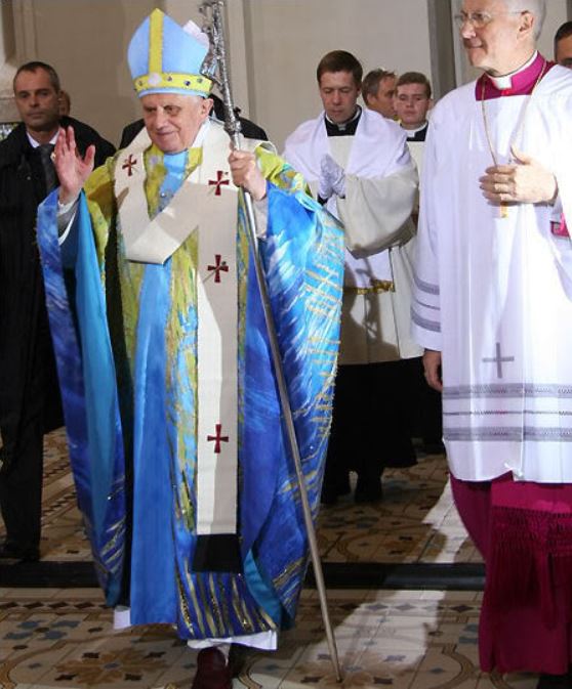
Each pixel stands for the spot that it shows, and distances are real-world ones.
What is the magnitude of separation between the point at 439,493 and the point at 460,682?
2.49 meters

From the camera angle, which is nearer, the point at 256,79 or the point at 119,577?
the point at 119,577

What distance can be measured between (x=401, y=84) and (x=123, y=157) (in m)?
3.86

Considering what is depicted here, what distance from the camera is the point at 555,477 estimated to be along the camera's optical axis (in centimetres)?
427

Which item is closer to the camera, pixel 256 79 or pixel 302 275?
pixel 302 275

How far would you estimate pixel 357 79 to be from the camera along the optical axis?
6.87m

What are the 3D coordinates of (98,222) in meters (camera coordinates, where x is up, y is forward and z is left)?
(0.38, 4.88, 0.59)

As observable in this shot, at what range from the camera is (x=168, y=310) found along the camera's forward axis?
4.75 meters

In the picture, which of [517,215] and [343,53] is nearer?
[517,215]

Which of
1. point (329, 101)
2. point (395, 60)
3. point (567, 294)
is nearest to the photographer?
point (567, 294)

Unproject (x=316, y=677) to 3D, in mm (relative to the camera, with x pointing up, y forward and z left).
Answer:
(-1019, 4758, -93)

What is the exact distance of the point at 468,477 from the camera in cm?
441

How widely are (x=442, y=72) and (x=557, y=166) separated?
6669 mm

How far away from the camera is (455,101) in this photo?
14.6ft

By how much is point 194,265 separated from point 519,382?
111cm

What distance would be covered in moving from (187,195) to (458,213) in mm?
888

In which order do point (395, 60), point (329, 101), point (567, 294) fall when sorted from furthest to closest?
point (395, 60) > point (329, 101) > point (567, 294)

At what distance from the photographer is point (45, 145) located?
625 centimetres

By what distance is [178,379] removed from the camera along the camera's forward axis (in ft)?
15.6

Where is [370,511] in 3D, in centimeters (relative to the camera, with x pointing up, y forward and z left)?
(-74, 686, -37)

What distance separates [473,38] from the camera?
168 inches

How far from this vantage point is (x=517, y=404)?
4320 millimetres

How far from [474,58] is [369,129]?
2611mm
